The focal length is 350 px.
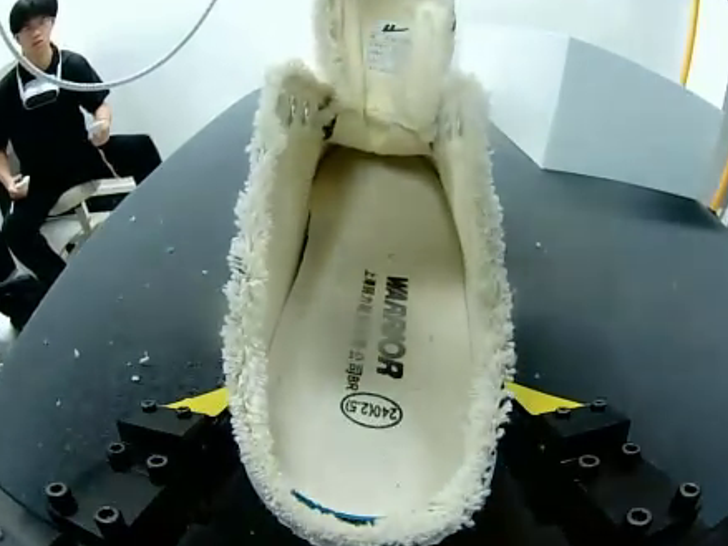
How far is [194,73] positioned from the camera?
1245 mm

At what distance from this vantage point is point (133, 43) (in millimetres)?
1093

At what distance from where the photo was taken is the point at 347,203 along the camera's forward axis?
0.142m

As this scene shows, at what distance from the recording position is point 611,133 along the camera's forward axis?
280 mm

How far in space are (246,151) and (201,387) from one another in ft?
0.828

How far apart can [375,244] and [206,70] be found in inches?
62.09

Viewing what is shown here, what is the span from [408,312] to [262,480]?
0.227ft

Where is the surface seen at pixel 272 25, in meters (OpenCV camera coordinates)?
(-0.382, -0.999, 1.131)

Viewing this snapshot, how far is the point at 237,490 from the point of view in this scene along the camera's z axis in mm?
94

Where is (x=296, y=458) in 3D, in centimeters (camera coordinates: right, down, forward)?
(-1.8, 4.7, 7.9)

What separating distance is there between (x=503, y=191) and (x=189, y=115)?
5.239 feet

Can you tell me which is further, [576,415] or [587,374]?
[587,374]

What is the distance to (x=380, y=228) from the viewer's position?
5.33 inches

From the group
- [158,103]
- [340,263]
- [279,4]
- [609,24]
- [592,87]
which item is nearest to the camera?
[340,263]

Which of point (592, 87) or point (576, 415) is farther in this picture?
point (592, 87)

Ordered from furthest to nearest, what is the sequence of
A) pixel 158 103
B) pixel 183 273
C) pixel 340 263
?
1. pixel 158 103
2. pixel 183 273
3. pixel 340 263

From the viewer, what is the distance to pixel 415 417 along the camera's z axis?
9.2 centimetres

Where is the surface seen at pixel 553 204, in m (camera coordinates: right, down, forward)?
(0.155, -0.055, 0.254)

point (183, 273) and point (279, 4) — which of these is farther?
point (279, 4)

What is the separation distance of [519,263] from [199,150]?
0.320 meters

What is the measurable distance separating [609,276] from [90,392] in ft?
0.958

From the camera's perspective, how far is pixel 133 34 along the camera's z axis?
1059 millimetres

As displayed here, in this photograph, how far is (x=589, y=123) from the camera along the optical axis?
0.906 feet
